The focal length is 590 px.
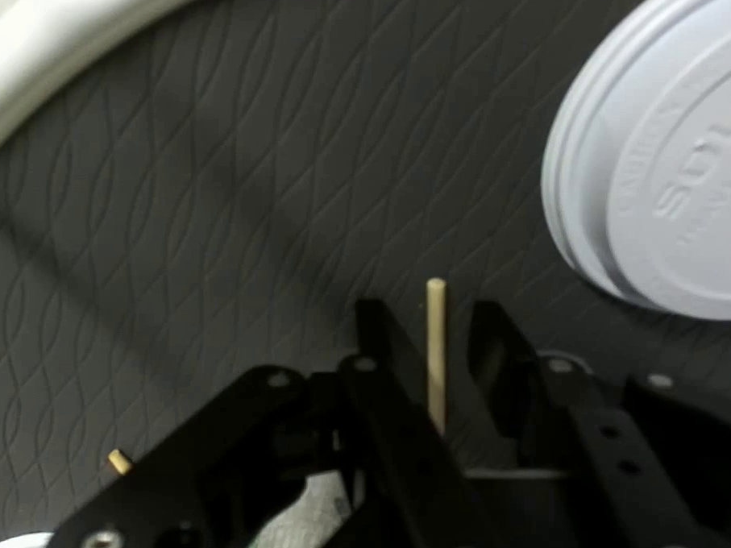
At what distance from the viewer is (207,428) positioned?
10.2 centimetres

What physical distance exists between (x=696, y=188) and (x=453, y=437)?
4.24 inches

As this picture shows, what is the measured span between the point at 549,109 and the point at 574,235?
0.032 meters

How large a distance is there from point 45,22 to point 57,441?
0.449ft

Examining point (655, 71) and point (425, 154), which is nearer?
point (655, 71)

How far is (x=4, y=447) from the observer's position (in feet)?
0.637

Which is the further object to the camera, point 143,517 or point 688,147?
point 688,147

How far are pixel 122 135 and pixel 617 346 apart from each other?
0.153m

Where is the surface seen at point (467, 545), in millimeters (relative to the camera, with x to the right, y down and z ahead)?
(12, 33, 72)

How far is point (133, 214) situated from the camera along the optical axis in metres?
0.153

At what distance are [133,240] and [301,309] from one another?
0.051 metres

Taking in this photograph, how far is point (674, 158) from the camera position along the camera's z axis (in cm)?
13.3

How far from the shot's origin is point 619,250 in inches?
5.69

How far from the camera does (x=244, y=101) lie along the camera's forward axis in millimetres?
139

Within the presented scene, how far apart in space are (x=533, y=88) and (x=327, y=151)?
0.051 metres

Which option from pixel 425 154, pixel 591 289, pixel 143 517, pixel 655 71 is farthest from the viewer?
pixel 591 289

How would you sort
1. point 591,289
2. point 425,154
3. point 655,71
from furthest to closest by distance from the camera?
1. point 591,289
2. point 425,154
3. point 655,71

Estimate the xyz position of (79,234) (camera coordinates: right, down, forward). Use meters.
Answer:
(-0.077, -0.011, 0.155)

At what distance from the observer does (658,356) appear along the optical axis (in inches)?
7.41

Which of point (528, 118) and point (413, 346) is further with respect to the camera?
point (413, 346)

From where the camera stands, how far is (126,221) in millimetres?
154

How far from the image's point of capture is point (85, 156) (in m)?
0.144

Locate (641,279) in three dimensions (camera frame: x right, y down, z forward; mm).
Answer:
(67, 1, 150)
